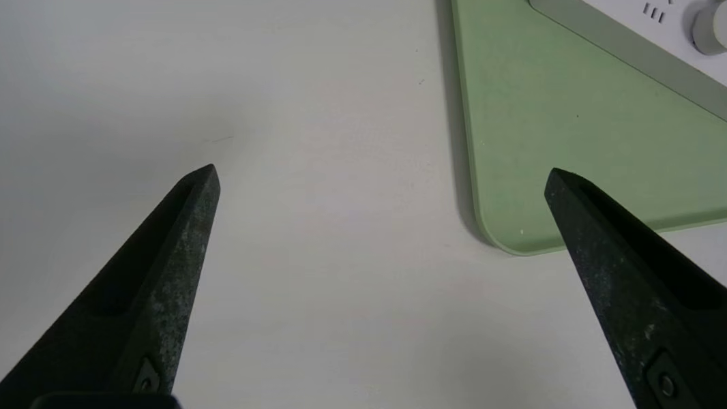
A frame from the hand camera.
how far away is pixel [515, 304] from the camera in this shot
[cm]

29.5

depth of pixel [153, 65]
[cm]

23.8

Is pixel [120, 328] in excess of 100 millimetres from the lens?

No

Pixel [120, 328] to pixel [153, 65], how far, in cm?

20.9

